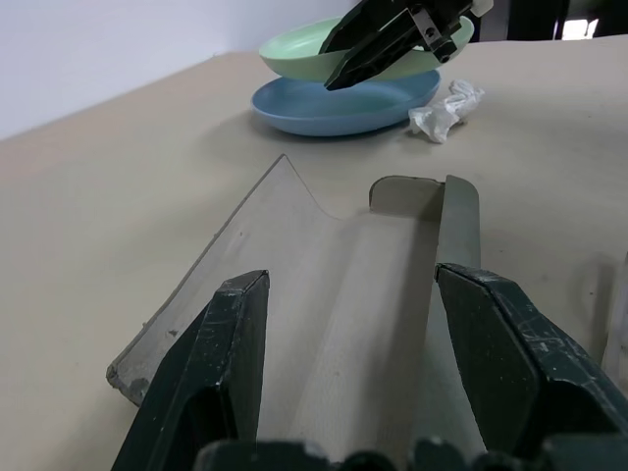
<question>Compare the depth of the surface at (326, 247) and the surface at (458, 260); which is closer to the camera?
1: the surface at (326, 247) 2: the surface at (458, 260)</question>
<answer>2</answer>
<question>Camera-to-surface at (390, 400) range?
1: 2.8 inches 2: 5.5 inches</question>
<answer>2</answer>
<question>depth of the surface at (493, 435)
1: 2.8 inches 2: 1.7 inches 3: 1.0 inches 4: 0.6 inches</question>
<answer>1</answer>
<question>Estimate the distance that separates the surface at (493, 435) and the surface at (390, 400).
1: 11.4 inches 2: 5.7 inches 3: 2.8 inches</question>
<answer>3</answer>
